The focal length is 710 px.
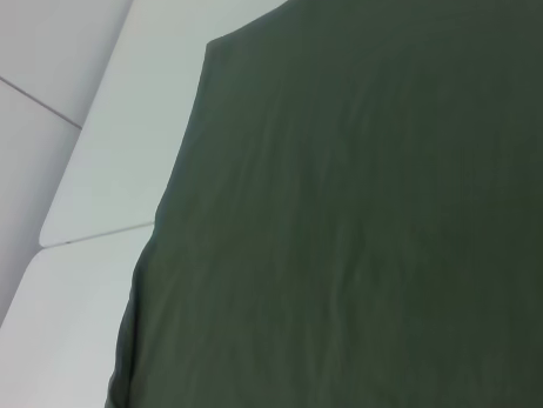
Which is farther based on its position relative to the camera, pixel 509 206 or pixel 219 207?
pixel 219 207

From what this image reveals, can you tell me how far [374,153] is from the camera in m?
0.51

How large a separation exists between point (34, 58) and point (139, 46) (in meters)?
0.14

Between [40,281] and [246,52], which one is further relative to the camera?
[40,281]

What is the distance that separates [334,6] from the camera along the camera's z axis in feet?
2.09

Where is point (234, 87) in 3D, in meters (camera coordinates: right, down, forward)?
(-0.036, -0.114, 0.697)

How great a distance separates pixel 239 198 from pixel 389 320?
215 mm

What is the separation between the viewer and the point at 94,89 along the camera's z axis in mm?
984

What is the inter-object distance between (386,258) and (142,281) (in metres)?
0.28

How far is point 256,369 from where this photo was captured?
484 mm

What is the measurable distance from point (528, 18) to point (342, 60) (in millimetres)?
165

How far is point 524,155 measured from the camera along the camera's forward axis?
1.351 feet

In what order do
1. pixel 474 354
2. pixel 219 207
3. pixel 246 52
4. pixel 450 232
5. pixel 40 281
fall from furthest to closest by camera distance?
pixel 40 281 > pixel 246 52 > pixel 219 207 > pixel 450 232 > pixel 474 354

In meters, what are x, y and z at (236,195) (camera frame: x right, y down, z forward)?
(-0.030, -0.007, 0.605)

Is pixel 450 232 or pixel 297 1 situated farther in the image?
pixel 297 1

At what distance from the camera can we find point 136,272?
65.7 cm

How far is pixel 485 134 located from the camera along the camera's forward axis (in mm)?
440

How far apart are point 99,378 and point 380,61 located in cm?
35.8

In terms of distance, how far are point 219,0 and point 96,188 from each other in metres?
0.26

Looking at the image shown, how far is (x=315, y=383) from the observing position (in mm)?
442

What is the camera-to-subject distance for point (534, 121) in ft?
1.38

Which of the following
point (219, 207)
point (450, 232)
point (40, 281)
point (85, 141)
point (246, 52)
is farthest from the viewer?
point (85, 141)

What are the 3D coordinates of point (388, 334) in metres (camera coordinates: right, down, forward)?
(0.069, 0.077, 0.419)
